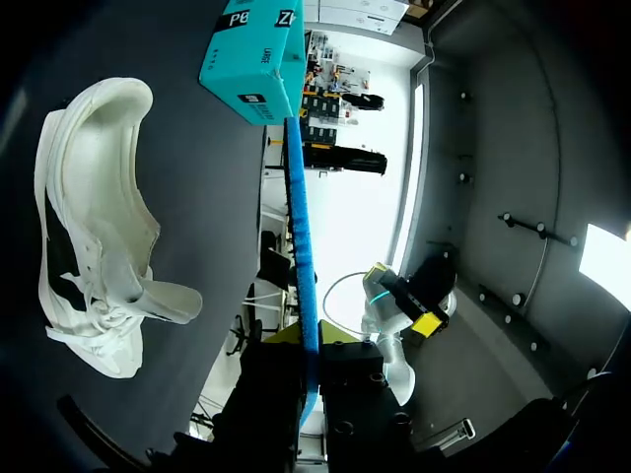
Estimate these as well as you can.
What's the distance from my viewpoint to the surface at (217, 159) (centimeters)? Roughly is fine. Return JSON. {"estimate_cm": 43}
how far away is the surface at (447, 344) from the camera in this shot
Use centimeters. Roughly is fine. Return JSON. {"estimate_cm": 243}
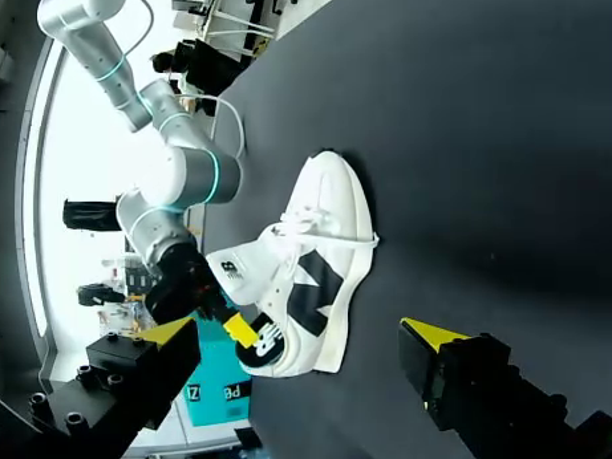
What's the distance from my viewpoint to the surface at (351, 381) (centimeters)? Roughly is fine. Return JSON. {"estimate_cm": 32}
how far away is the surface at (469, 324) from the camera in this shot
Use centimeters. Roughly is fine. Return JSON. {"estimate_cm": 20}
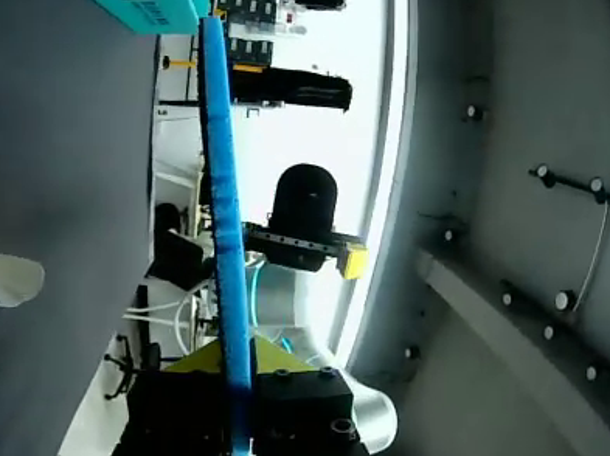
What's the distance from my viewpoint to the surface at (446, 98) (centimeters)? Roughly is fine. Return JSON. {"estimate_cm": 297}
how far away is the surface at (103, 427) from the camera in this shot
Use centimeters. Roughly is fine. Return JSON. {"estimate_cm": 215}
